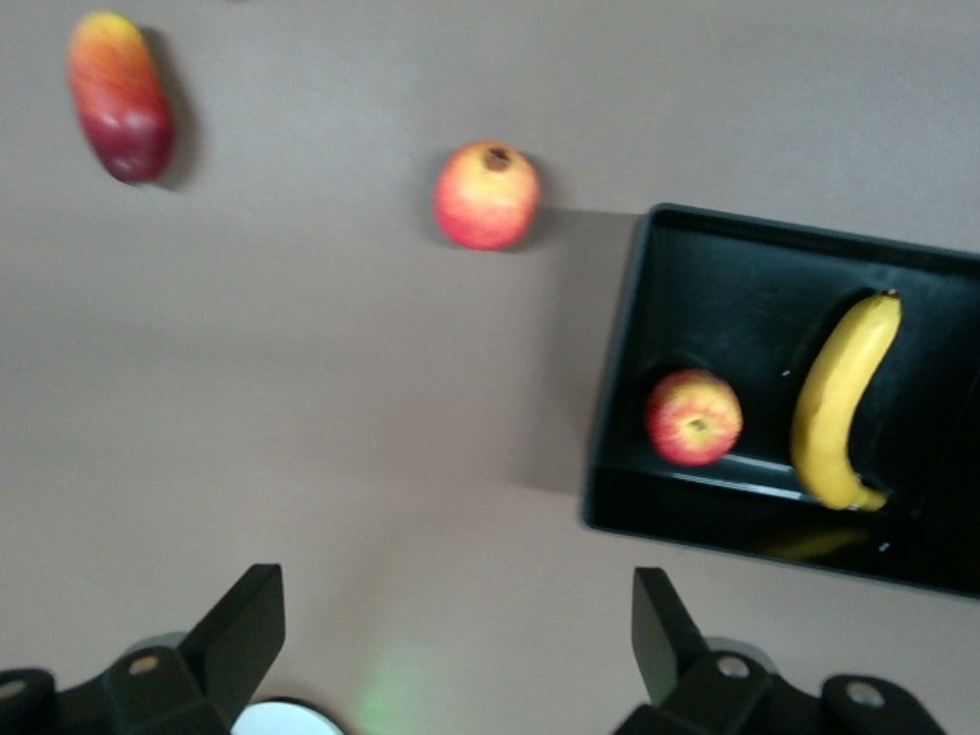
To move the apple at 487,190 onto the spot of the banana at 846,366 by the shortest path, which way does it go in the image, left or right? Right.
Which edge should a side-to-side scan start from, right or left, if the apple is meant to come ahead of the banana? Left.
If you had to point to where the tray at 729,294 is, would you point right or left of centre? Right.
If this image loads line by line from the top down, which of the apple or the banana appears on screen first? The apple.
